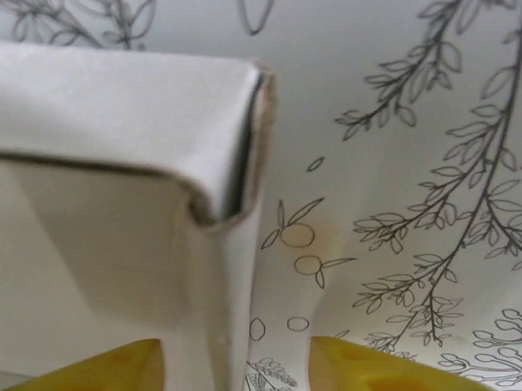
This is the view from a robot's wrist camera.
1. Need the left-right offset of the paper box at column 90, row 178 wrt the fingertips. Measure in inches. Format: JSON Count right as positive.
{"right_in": -1}
